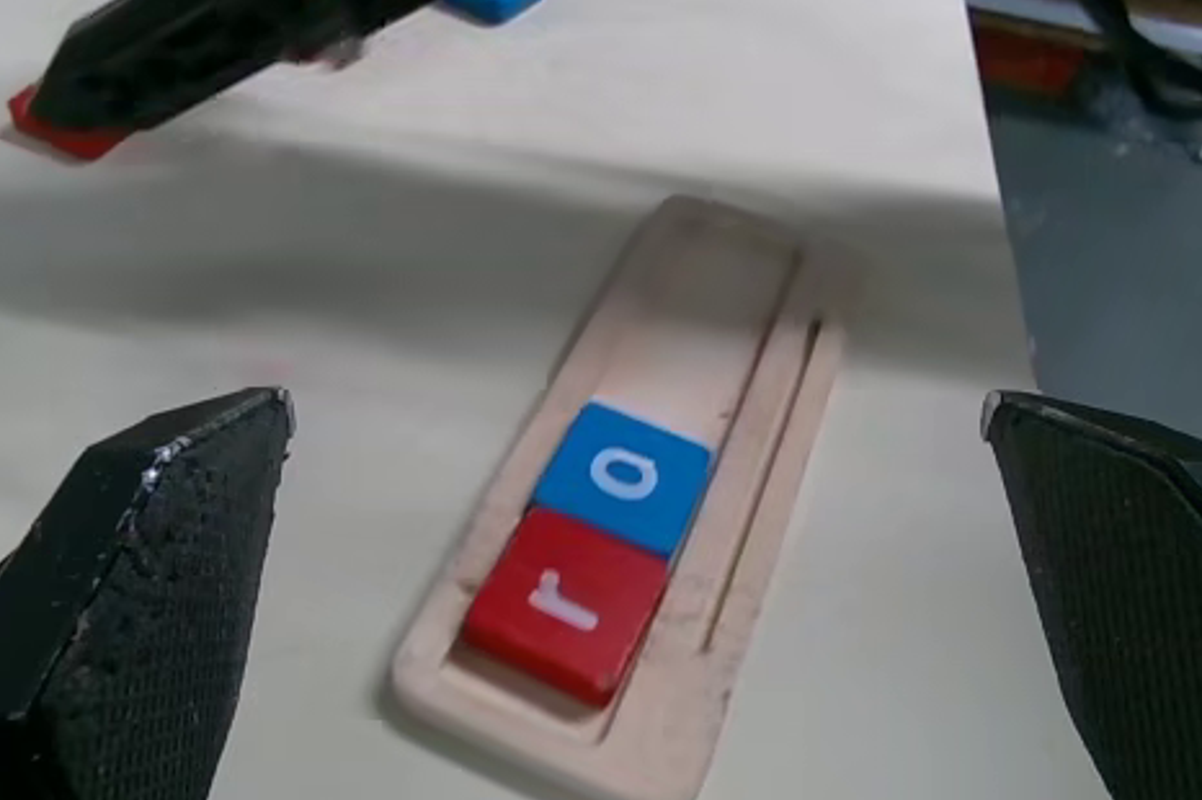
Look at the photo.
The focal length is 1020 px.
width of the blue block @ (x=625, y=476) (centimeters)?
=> 3.1 centimeters
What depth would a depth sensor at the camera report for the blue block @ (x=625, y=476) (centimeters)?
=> 21.3 centimeters
